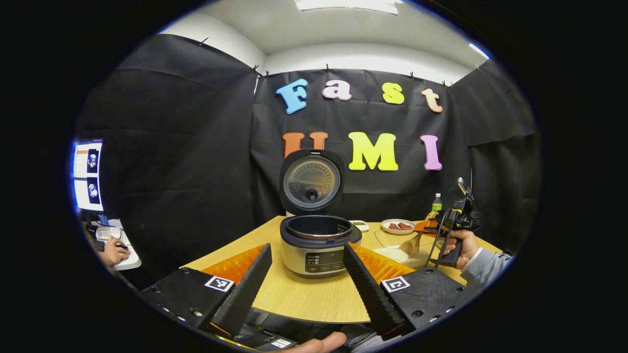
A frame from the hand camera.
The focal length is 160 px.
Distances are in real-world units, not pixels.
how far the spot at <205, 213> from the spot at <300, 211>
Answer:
Taking depth into account, the spot at <205, 213> and the spot at <300, 211> are 62.9 cm apart.
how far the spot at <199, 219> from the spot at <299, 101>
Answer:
Taking depth into account, the spot at <199, 219> and the spot at <299, 101> are 108.8 cm apart.
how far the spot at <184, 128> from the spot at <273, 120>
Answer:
Taking depth into account, the spot at <184, 128> and the spot at <273, 120> are 61.7 cm apart.
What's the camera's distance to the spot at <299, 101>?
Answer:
In camera coordinates, the spot at <299, 101> has a depth of 99.4 cm.
